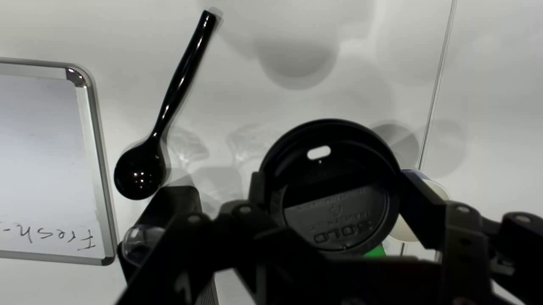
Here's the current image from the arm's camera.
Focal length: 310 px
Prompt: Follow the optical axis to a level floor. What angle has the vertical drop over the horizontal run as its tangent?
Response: 67 degrees

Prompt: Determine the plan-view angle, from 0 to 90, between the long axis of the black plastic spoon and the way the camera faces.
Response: 31 degrees

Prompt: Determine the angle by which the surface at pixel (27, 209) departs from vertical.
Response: 89 degrees

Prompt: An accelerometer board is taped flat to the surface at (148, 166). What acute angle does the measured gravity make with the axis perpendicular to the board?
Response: 17 degrees

